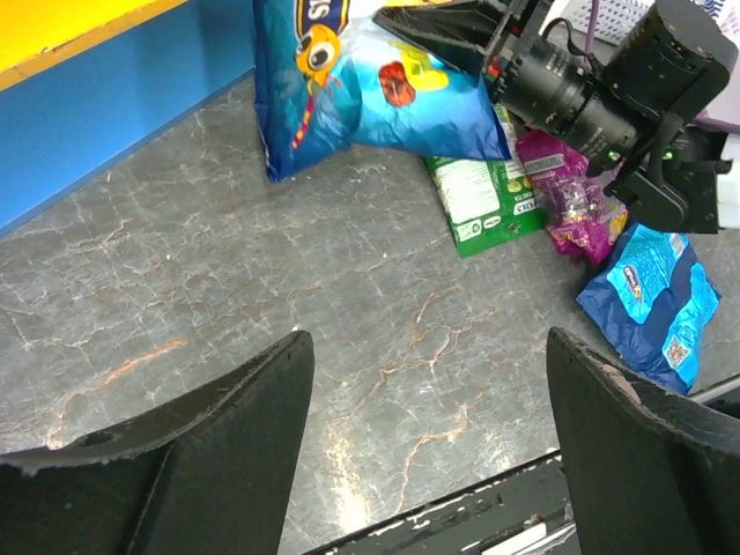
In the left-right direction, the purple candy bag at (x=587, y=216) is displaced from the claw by 6.4 in to the right.
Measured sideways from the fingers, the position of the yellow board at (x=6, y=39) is 7.7 in to the left.
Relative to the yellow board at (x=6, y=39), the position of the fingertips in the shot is lower.
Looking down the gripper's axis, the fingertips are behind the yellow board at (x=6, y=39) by 6.0 in.
